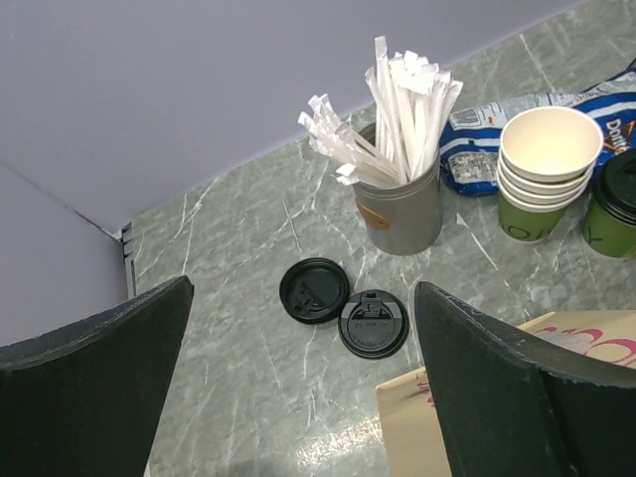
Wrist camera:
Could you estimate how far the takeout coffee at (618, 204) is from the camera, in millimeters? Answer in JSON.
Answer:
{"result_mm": 376}
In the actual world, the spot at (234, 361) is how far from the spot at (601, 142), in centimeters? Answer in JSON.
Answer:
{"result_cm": 48.8}
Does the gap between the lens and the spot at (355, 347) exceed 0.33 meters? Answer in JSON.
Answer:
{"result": true}
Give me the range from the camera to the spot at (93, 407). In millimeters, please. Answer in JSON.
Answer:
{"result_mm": 86}
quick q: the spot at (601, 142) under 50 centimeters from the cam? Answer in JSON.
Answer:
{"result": true}
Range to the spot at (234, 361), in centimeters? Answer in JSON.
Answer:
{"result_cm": 52.9}
